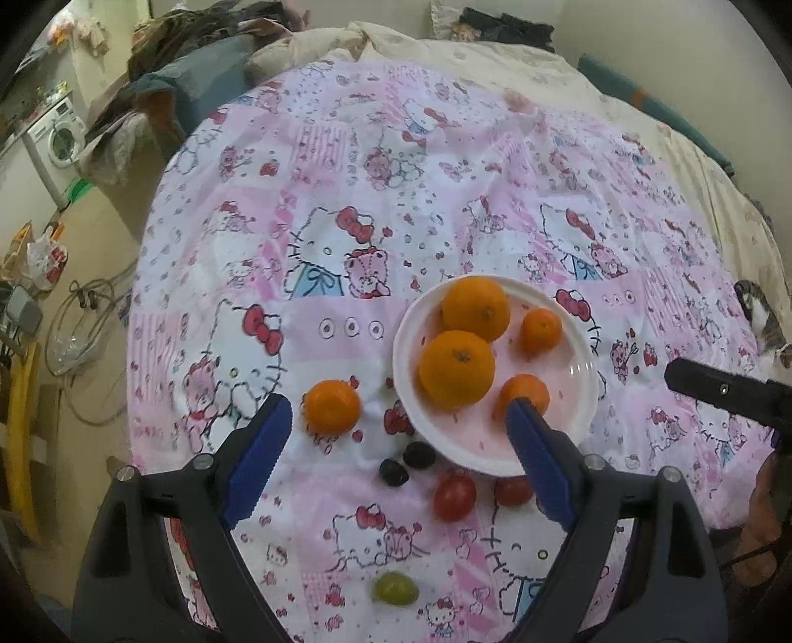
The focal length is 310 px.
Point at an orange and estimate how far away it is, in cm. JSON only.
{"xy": [458, 362], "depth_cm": 22.2}
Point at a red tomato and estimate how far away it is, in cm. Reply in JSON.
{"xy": [455, 496], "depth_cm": 19.7}
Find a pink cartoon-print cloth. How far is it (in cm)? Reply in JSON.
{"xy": [342, 188], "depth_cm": 37.0}
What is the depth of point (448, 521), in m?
0.19
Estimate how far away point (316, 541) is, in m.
0.18
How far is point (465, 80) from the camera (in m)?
0.63
